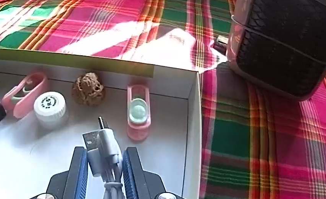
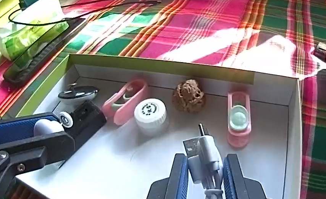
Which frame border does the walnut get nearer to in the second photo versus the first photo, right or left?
right
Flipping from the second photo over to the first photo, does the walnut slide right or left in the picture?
left
